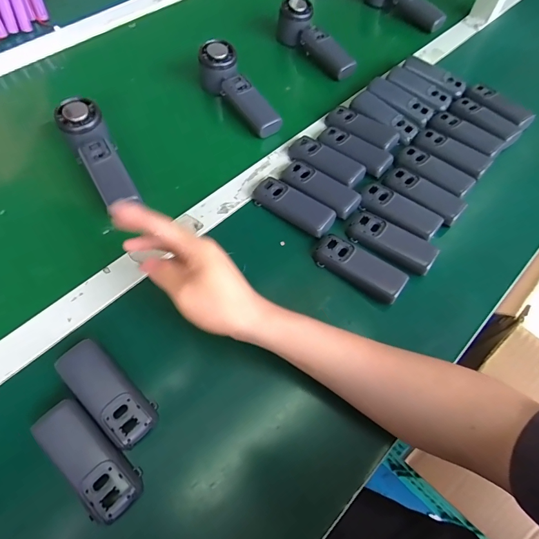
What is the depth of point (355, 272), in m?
0.409
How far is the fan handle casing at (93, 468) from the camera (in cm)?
31.4
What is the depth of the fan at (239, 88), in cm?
52.7
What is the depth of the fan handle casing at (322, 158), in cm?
49.3
